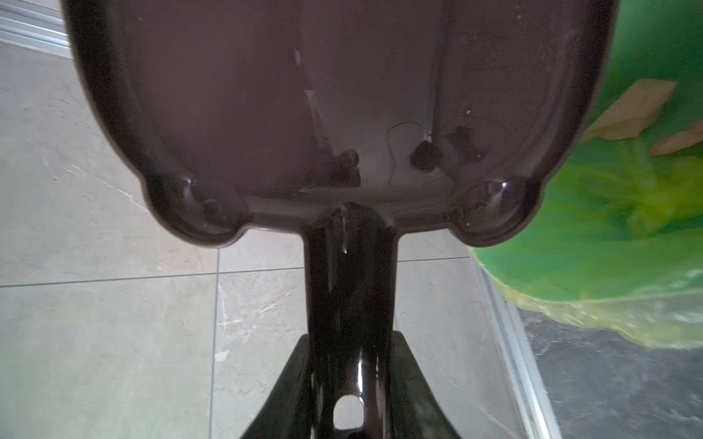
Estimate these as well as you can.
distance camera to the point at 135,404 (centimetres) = 23.8
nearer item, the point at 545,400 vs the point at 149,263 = point at 149,263
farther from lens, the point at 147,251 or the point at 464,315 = point at 464,315
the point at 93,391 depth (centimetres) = 23.0
